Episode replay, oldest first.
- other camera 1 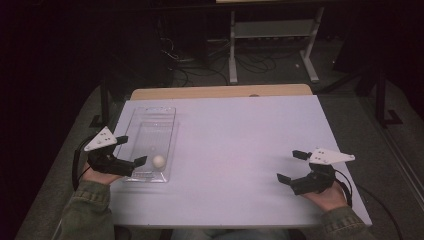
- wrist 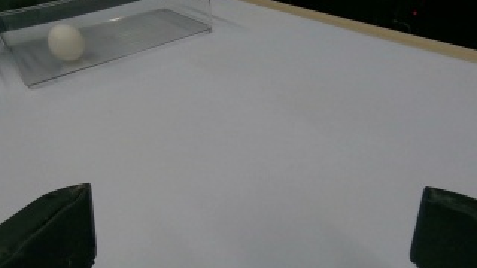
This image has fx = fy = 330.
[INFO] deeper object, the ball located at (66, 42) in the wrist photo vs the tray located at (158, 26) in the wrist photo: tray
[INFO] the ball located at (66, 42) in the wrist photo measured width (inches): 1.5
